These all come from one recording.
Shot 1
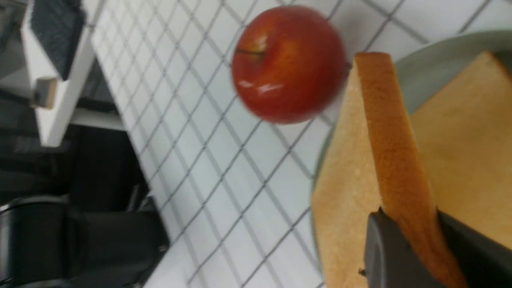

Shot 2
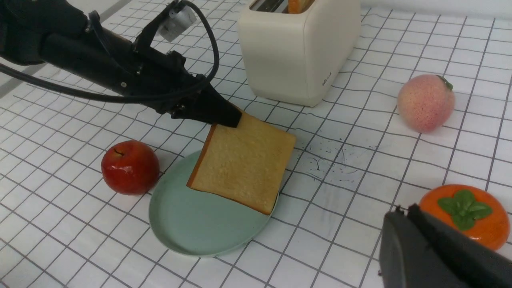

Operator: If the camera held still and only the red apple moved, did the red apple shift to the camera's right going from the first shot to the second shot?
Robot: no
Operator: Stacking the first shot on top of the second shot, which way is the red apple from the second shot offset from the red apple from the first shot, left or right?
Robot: left
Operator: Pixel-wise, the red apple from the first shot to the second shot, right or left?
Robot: left
